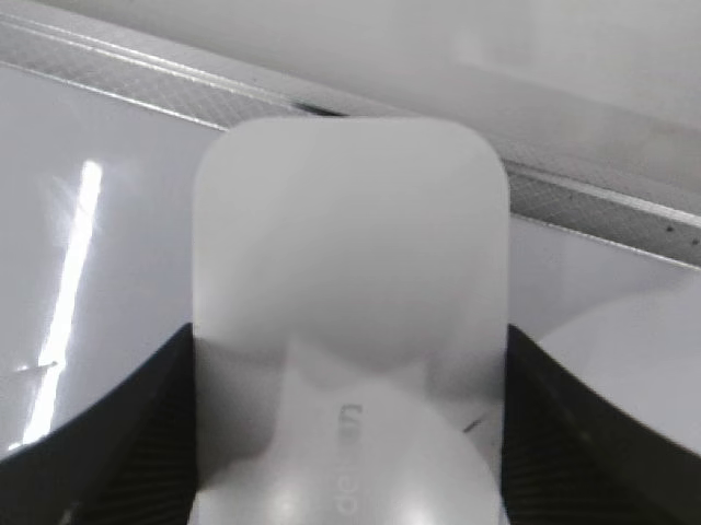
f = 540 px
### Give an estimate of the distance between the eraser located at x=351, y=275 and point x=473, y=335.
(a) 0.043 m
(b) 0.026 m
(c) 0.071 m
(b) 0.026 m

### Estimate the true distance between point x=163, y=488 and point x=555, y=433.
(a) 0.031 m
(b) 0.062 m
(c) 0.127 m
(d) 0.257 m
(b) 0.062 m

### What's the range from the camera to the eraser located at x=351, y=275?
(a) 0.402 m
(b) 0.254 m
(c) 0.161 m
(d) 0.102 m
(d) 0.102 m

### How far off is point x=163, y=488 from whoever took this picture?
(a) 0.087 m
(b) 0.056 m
(a) 0.087 m

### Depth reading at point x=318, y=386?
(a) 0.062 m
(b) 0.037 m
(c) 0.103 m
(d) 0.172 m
(c) 0.103 m

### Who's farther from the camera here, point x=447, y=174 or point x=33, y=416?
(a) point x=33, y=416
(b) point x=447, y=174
(a) point x=33, y=416

